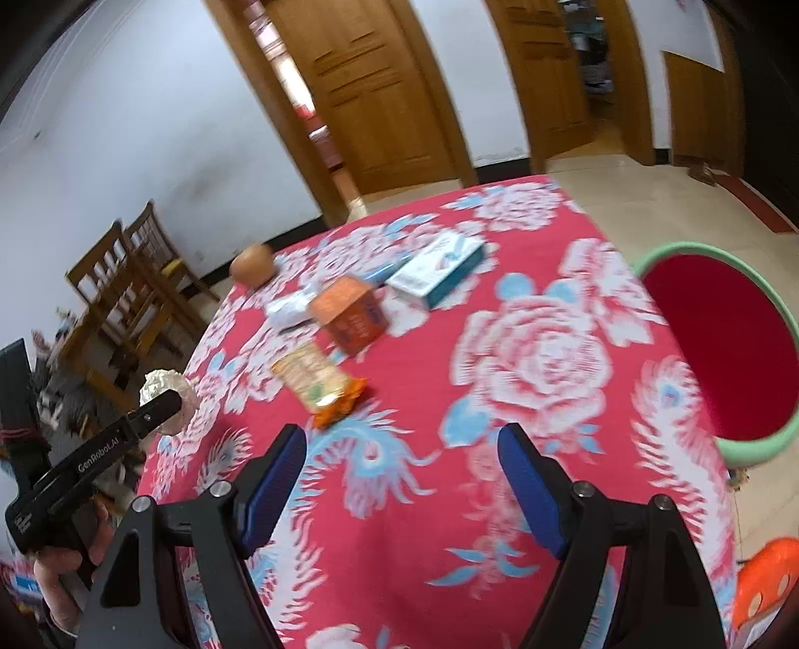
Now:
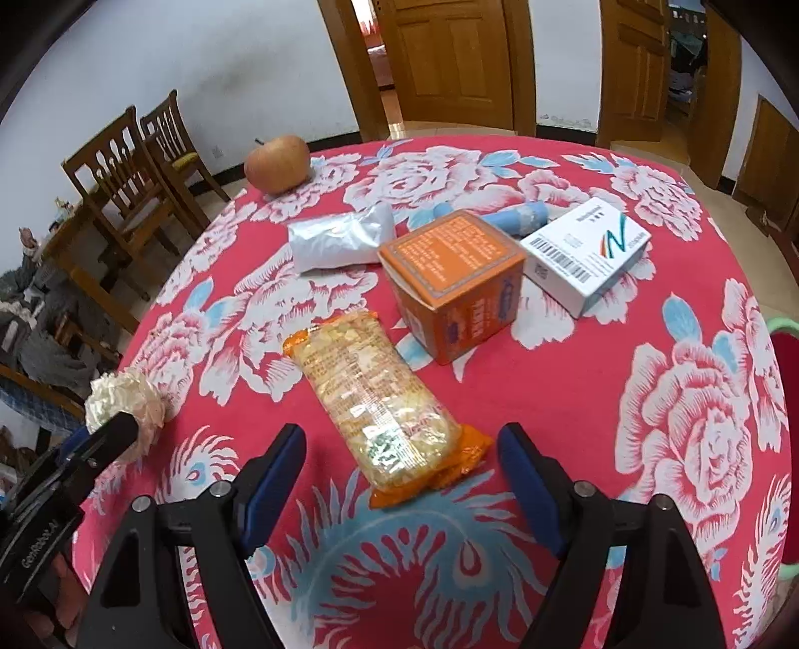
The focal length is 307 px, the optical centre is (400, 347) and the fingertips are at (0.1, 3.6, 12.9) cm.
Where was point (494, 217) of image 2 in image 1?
[380, 270]
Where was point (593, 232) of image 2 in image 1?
[434, 258]
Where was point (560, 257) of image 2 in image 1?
[408, 281]
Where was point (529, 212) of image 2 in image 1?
[396, 261]
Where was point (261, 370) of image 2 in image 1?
[260, 388]
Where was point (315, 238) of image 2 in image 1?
[280, 310]
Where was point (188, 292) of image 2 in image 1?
[207, 362]
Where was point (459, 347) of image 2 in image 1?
[356, 344]
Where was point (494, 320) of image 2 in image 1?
[372, 326]
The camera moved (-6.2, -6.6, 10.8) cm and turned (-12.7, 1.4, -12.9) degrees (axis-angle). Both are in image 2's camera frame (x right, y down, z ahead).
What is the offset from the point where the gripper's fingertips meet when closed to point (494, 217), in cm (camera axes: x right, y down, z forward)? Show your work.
Match in image 1: (380, 270)
Lens distortion: too large to triangulate
Depth ≈ 16.8 cm
Right of the camera ≈ 5.7 cm
Down from the camera ≈ -7.9 cm
Offset = (right, down, depth) − fingertips = (5.7, -7.9, 16.8) − (0.1, 3.6, 12.9) = (5.6, -11.5, 3.9) cm
Between the fingers? no
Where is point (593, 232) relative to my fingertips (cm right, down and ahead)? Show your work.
Match in image 1: (434, 258)
Lens distortion: too large to triangulate
Depth ≈ 14.4 cm
Right of the camera ≈ 11.2 cm
Down from the camera ≈ -6.7 cm
Offset = (right, down, depth) − fingertips = (11.2, -6.7, 14.4) − (0.1, 3.6, 12.9) = (11.1, -10.3, 1.5) cm
Between the fingers? no
